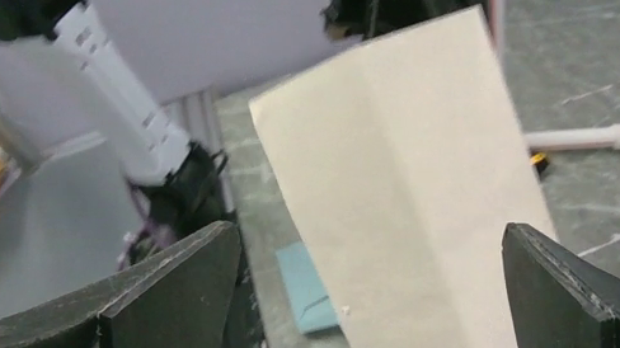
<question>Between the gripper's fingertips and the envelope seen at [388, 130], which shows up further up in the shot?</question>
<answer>the envelope seen at [388, 130]</answer>
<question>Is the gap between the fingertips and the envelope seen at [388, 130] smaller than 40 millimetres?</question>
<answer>no</answer>
